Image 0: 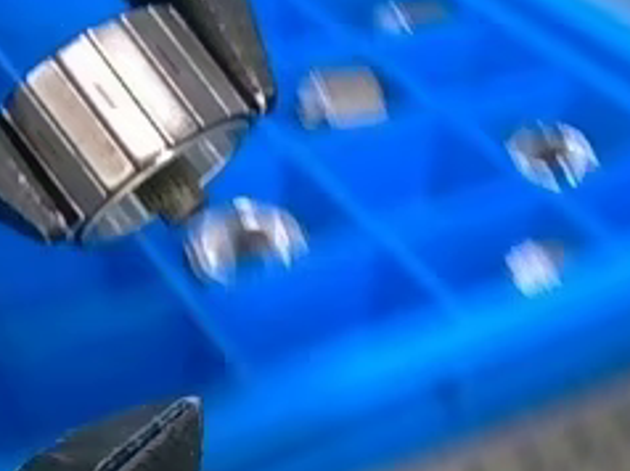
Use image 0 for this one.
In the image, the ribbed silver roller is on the left.
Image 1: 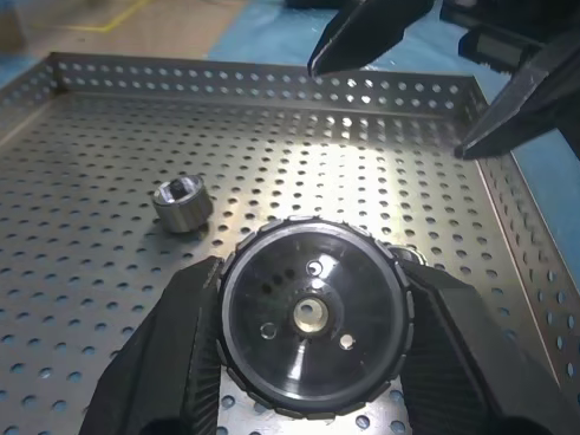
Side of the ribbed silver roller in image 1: left.
